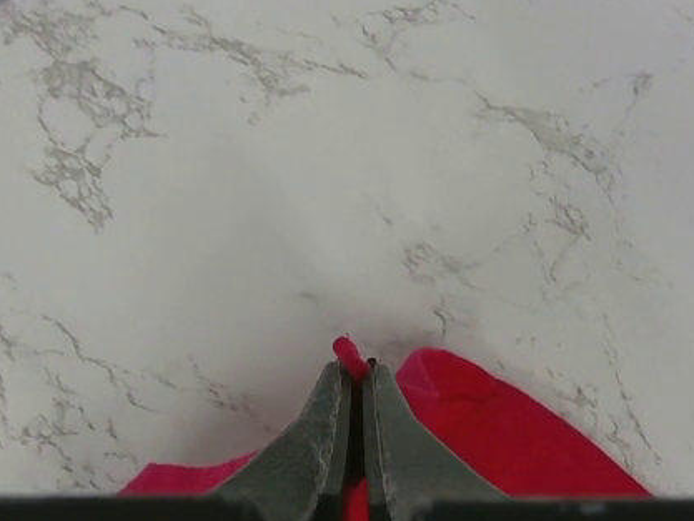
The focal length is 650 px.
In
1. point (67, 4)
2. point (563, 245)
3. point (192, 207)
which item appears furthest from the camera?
point (67, 4)

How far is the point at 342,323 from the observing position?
11.29 inches

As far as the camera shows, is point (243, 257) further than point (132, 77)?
No

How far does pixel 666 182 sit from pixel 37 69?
308mm

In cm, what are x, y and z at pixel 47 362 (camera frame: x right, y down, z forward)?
(-13.6, 4.6, 29.7)

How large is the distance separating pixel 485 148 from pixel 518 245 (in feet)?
0.157

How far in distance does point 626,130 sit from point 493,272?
9.0 cm

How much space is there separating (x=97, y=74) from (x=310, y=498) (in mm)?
306

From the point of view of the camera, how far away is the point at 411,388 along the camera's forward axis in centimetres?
26.8

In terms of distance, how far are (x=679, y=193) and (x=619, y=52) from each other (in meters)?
0.073

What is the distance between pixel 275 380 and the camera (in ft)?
0.932

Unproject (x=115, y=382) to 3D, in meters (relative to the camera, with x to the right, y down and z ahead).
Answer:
(-0.103, 0.055, 0.291)

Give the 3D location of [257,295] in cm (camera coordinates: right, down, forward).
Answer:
(-4.0, 1.6, 29.4)

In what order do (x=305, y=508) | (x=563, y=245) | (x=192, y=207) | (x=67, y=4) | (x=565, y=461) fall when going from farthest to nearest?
1. (x=67, y=4)
2. (x=192, y=207)
3. (x=563, y=245)
4. (x=565, y=461)
5. (x=305, y=508)

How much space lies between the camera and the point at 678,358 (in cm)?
26.8

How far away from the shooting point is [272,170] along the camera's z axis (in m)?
0.308

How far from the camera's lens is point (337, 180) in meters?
0.303

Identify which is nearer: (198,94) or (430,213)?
(430,213)

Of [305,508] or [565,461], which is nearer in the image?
[305,508]

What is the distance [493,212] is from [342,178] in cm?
7.1

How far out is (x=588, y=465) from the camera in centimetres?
25.4

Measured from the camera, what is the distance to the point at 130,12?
0.336m

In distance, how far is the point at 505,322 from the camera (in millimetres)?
279
